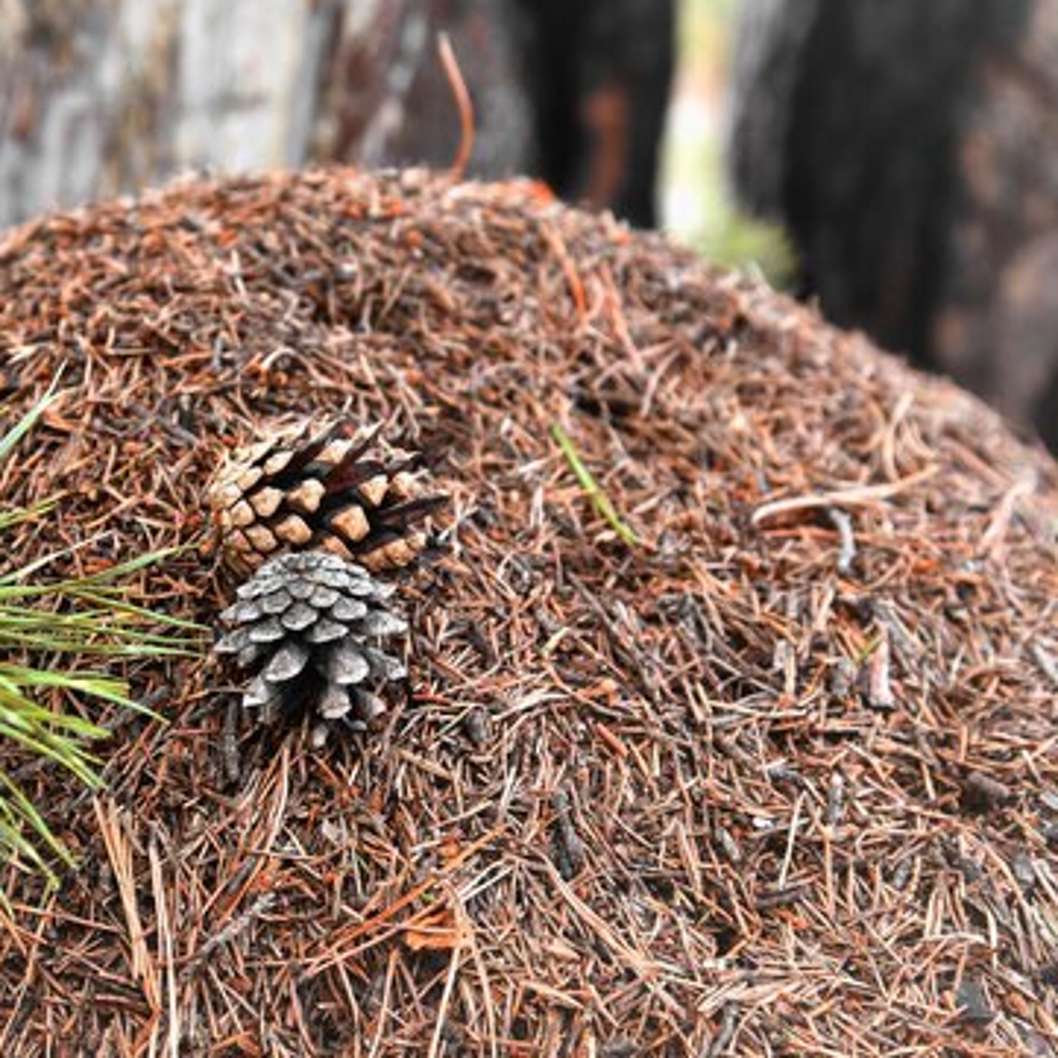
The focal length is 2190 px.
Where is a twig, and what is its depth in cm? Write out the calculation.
Location: (839, 496)
Edge pixels: (754, 517), (936, 473)
Size in pixels = √((936 - 754)² + (517 - 473)²) = 187 px
Real size ≈ 4.2 cm
Distance = focal length · real size / size in pixels = 2190 · 4.2 / 187 = 49.2 cm
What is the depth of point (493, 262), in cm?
50.3
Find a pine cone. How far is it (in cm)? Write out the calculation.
Location: (320, 499)
Edge pixels: (206, 496), (441, 502)
Size in pixels = √((441 - 206)² + (502 - 496)²) = 235 px
Real size ≈ 4.6 cm
Distance = focal length · real size / size in pixels = 2190 · 4.6 / 235 = 42.9 cm
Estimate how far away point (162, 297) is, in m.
0.480
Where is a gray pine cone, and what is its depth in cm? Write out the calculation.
Location: (315, 640)
Edge pixels: (259, 570), (373, 716)
Size in pixels = √((373 - 259)² + (716 - 570)²) = 185 px
Real size ≈ 3.5 cm
Distance = focal length · real size / size in pixels = 2190 · 3.5 / 185 = 41.4 cm
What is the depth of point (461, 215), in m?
0.514
